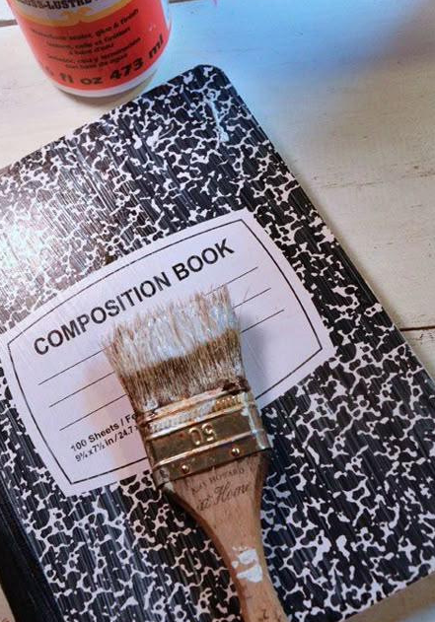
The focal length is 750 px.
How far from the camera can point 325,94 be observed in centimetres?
47

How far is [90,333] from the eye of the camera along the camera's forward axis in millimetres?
411

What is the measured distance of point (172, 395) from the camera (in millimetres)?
363

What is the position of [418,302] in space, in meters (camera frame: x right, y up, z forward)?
(0.11, 0.00, 0.42)

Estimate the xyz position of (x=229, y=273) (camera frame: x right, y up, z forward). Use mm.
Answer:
(6, 21, 420)

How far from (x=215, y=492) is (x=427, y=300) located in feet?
0.53

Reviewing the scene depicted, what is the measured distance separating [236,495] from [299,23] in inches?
12.0

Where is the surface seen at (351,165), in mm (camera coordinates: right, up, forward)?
(79, 86, 449)

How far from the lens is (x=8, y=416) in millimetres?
401

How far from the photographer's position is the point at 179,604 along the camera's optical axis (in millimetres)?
366

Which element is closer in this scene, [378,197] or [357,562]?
[357,562]

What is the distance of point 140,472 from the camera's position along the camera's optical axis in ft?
1.28

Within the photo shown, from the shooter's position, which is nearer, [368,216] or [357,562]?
[357,562]

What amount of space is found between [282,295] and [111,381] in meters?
0.10

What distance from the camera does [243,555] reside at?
346mm

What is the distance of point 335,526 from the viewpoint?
1.22ft

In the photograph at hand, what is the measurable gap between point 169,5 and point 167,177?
0.14m

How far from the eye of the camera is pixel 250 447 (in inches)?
13.9

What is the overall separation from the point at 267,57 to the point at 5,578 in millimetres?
341

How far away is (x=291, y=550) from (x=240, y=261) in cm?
15
